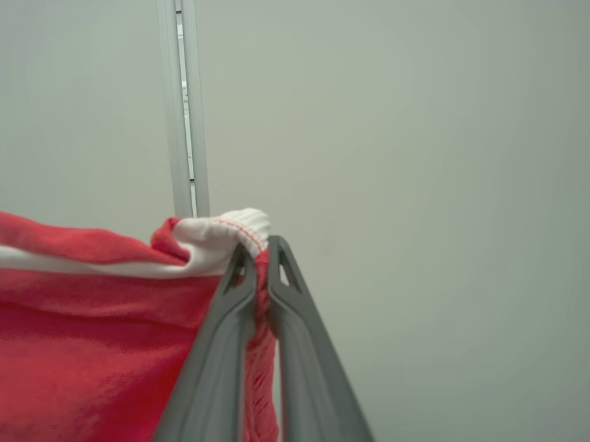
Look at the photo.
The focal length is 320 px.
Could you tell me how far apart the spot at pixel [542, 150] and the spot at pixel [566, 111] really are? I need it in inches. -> 4
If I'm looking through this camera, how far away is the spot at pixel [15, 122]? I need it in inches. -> 25
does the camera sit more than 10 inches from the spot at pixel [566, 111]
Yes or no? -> yes
